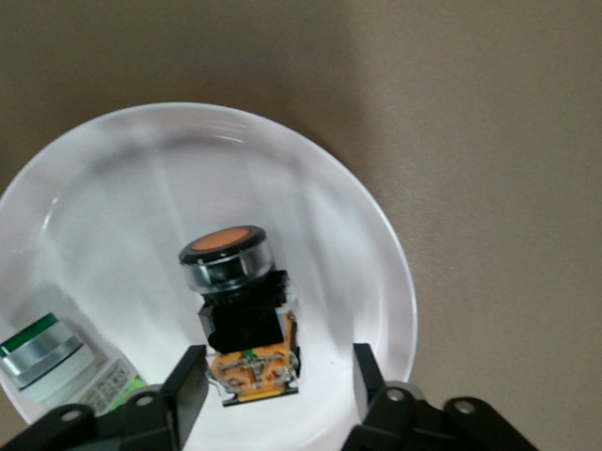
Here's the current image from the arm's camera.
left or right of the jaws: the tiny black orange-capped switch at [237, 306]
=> left
